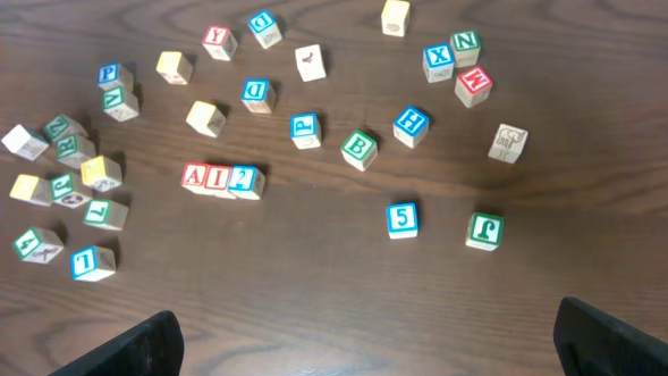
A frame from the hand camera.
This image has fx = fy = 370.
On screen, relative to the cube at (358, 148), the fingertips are lower.
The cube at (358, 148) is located 333 mm from the end effector's fingertips.
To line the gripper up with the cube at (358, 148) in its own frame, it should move 3 mm to the left and 45 mm down.
